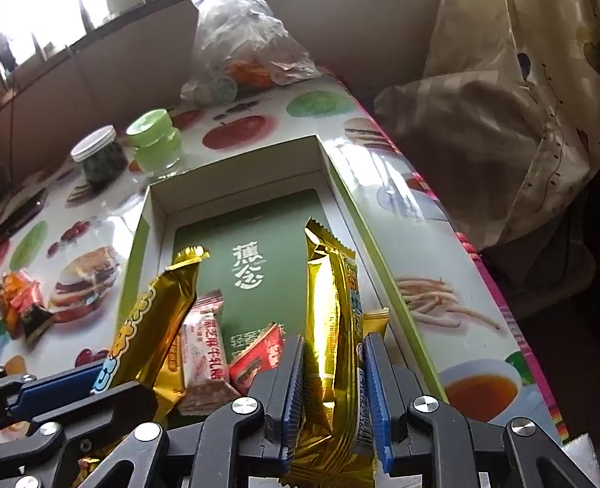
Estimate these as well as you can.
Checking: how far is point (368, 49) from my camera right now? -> around 544 millimetres
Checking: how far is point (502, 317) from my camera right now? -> around 149 millimetres
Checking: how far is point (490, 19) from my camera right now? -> around 411 millimetres
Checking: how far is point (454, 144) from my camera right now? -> around 474 millimetres
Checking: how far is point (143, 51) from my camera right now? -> around 493 millimetres
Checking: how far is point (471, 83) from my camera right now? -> around 425 millimetres
